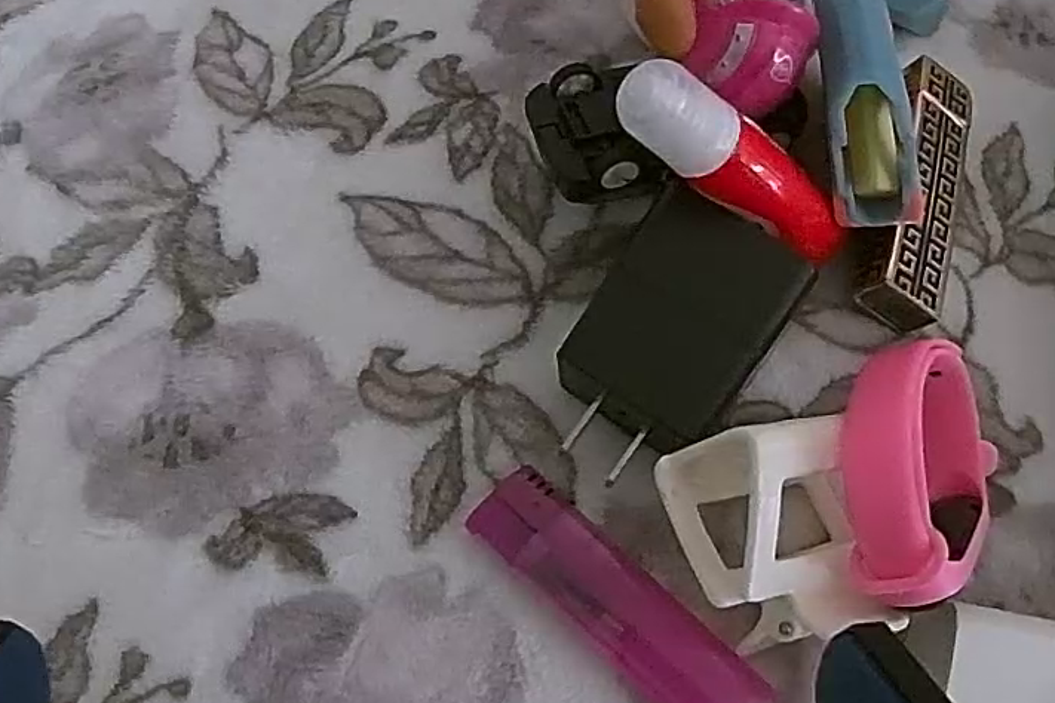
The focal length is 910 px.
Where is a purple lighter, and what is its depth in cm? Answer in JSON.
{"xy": [542, 537], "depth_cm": 19.5}
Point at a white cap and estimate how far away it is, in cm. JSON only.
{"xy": [665, 109], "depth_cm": 17.8}
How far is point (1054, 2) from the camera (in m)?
0.243
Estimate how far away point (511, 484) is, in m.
0.201
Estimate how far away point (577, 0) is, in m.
0.264
